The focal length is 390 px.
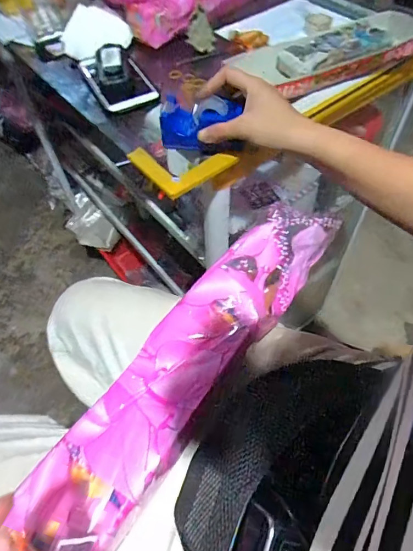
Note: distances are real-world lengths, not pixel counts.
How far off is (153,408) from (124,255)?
1195 mm

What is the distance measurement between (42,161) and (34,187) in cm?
13.8

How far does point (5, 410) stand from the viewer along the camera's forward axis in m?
1.338

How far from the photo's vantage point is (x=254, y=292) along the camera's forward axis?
38.6 centimetres

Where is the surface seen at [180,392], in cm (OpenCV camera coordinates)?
(-2.3, 10.5, 34.6)

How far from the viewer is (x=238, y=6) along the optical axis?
0.726m

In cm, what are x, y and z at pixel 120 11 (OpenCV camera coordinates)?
(-14.2, -43.5, 63.7)

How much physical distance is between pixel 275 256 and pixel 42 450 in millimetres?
338

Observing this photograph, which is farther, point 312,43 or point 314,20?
point 314,20

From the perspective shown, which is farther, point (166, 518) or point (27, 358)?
point (27, 358)

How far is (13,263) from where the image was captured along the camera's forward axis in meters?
1.736

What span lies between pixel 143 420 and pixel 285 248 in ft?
0.715

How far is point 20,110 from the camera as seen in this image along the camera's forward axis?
143.8 centimetres

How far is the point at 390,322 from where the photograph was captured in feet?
4.651

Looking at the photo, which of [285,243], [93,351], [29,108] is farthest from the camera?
[29,108]

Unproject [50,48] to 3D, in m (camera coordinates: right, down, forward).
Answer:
(-0.261, -0.380, 0.646)

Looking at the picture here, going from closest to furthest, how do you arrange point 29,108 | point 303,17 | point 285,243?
point 285,243 < point 303,17 < point 29,108

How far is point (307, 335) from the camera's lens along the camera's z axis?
451 millimetres

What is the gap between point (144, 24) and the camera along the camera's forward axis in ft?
2.104

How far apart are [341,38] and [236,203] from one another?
29.2 centimetres

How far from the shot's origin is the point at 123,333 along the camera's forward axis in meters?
0.484

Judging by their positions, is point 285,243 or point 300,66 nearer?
point 285,243

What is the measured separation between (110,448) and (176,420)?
0.060 meters
